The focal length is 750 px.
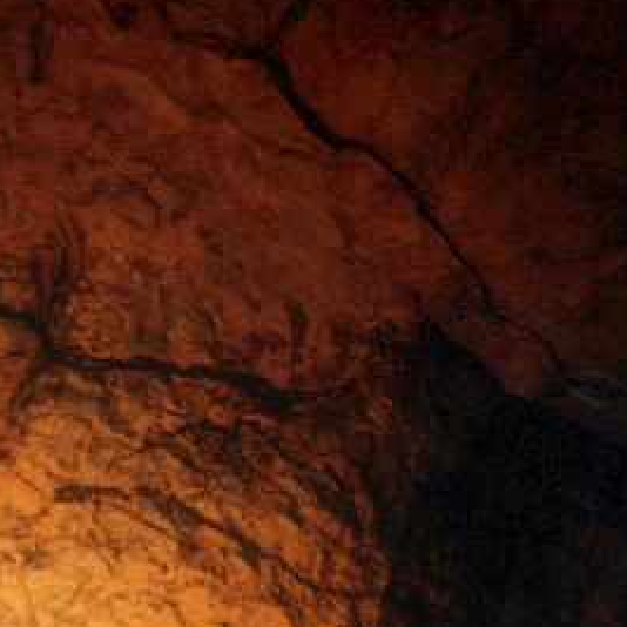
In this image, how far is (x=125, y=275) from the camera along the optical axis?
17.9ft

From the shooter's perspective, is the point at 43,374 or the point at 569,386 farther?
the point at 43,374

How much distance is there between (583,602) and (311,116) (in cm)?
411

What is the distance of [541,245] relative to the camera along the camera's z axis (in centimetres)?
396

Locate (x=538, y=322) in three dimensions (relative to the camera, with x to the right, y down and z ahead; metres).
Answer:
(1.41, 0.05, 4.63)

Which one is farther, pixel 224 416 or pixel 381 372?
pixel 224 416

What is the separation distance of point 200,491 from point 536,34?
391 centimetres

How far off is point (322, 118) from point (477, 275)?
1427 mm

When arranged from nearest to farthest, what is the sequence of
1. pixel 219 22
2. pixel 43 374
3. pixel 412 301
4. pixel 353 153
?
pixel 219 22
pixel 353 153
pixel 412 301
pixel 43 374

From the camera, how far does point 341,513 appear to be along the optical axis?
5.35m

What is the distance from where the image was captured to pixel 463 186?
3.74 meters

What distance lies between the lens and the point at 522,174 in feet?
11.5

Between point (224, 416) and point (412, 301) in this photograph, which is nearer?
point (412, 301)

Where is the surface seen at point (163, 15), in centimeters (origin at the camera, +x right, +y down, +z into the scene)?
(-58, -121, 372)

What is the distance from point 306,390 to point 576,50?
11.5ft

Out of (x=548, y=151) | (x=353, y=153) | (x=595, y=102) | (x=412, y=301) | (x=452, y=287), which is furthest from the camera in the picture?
(x=412, y=301)

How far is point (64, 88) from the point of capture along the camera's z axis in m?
4.63

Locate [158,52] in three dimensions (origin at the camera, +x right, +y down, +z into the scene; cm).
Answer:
(-66, -115, 403)

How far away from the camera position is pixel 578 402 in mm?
5433

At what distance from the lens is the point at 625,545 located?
5534 mm

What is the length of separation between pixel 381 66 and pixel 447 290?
187 cm

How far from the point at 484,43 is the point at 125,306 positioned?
3365 mm

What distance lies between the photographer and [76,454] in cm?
565
